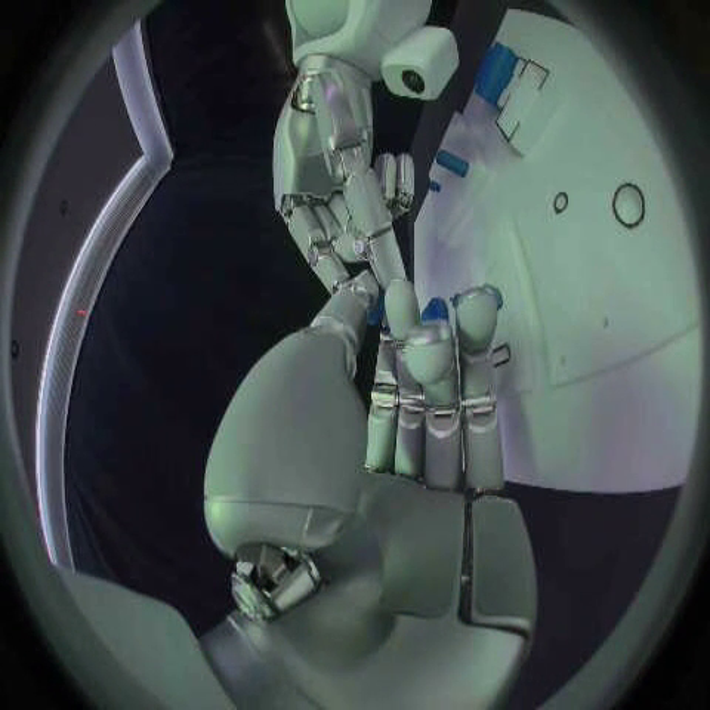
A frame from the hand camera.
How far off is the surface at x=506, y=429 from the surface at x=521, y=232?
Answer: roughly 12cm
So which is further, the surface at x=435, y=184 or the surface at x=506, y=429?
Answer: the surface at x=435, y=184
nearer the camera? the surface at x=528, y=373 or the surface at x=508, y=258
Answer: the surface at x=528, y=373
In this picture, how far from the camera is the surface at x=521, y=232?
Answer: roughly 11cm
